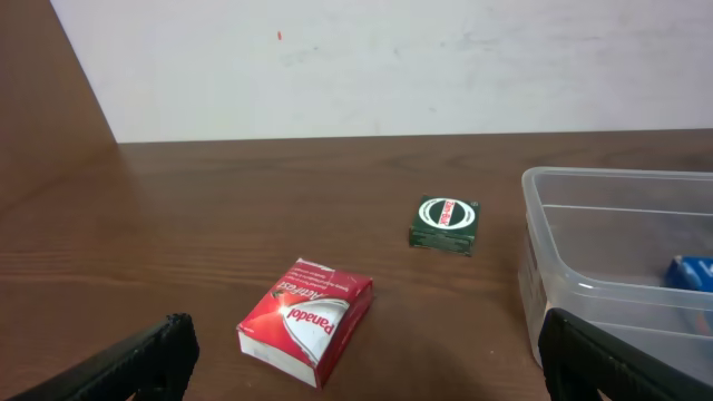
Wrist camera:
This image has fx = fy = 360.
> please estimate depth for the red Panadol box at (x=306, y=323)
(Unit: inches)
approximately 10.0 inches
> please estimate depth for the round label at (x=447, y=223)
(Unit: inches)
approximately 14.0 inches
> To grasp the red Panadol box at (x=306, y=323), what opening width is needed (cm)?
approximately 7.2 centimetres
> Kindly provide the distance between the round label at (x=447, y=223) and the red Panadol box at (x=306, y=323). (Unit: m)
approximately 0.172 metres
